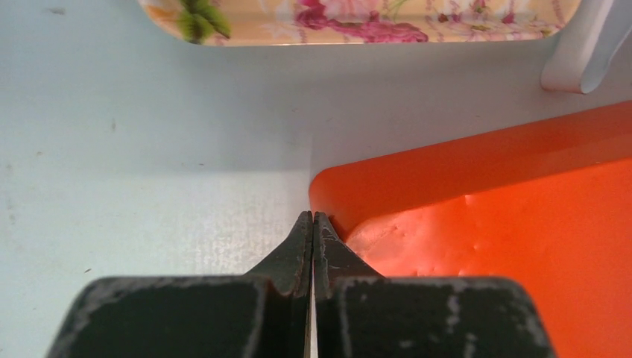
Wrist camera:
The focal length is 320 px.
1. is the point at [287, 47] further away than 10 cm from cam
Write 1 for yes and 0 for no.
1
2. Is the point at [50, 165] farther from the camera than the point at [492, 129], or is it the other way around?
the point at [492, 129]
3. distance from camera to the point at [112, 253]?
16.0 cm
